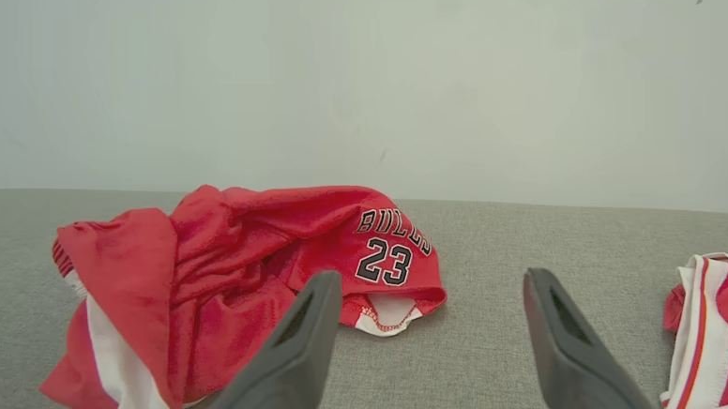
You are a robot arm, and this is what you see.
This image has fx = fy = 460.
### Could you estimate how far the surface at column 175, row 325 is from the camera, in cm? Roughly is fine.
I'd say 24 cm.

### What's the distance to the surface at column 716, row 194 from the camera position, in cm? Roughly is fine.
56 cm.

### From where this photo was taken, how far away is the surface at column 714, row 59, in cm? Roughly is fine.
Estimated at 51 cm.

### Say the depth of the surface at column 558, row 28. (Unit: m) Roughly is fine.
The surface at column 558, row 28 sits about 0.55 m away.

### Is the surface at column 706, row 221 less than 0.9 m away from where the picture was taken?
Yep

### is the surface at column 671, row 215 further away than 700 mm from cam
Nope

